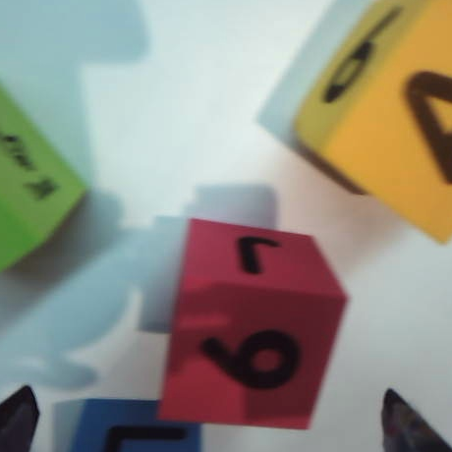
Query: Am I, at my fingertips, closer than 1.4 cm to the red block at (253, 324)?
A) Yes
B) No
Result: B) No
